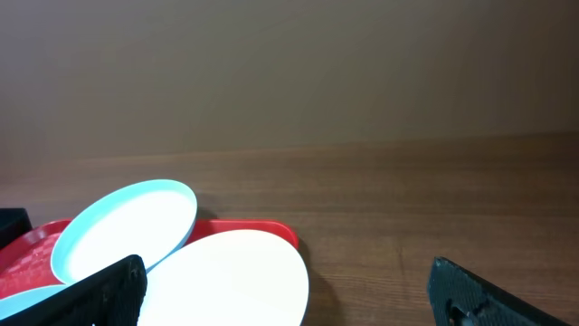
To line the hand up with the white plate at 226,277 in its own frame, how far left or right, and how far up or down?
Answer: The gripper should go 6.5 cm left and 17.0 cm down.
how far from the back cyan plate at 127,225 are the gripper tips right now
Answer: I'd put it at 39.8 cm.
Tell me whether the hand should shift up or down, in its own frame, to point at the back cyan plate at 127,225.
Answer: Move down.
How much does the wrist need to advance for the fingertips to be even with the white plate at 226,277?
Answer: That'd be 16.0 cm.
